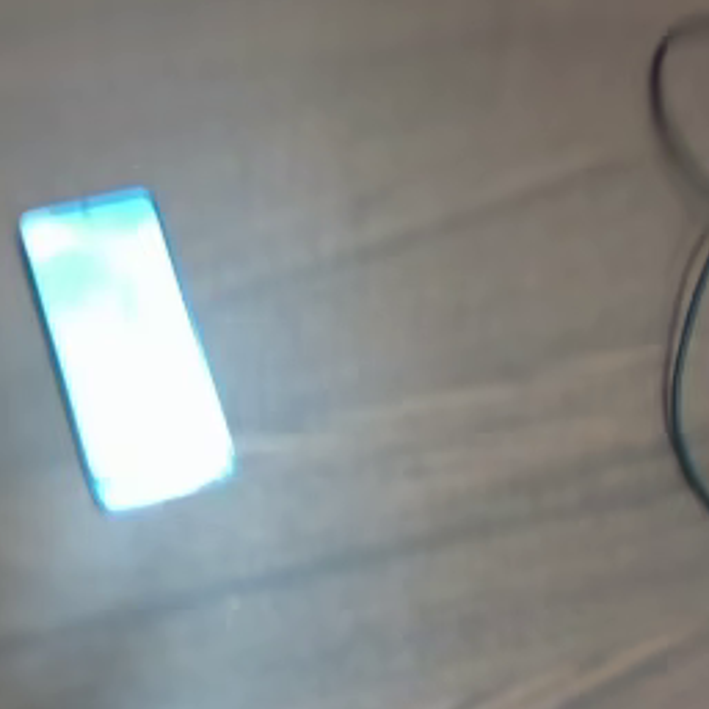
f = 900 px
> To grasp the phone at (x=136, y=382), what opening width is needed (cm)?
7.1 centimeters.
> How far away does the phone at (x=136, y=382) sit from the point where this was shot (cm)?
45.9 centimeters.
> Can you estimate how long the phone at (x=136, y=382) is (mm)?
164 millimeters.
